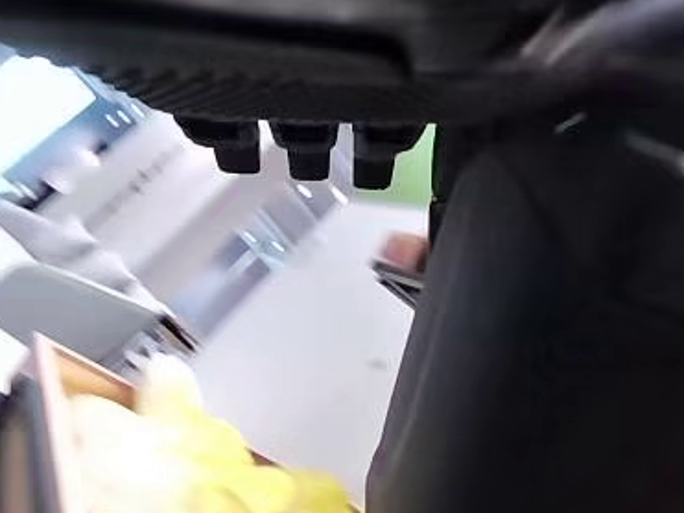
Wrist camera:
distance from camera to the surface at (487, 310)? 6.2 cm
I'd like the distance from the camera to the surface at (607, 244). 5.5 cm
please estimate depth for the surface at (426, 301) 7.3 cm
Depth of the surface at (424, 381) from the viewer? 7.0 cm
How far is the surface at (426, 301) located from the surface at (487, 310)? 1.3 cm
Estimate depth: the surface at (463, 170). 6.7 cm
